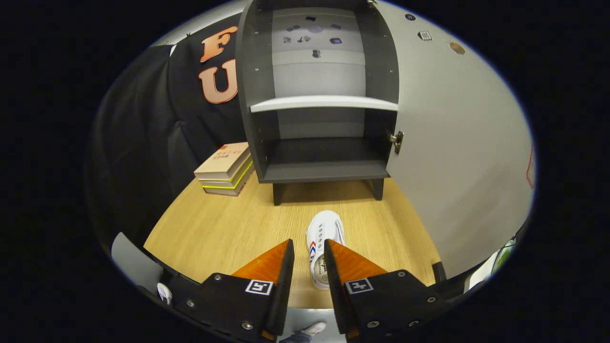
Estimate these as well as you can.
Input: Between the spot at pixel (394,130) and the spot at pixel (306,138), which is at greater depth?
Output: The spot at pixel (306,138)
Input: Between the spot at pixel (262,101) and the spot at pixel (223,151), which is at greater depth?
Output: The spot at pixel (223,151)
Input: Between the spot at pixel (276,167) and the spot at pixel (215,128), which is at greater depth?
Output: The spot at pixel (215,128)
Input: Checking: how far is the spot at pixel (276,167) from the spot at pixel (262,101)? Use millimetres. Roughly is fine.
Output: About 208mm
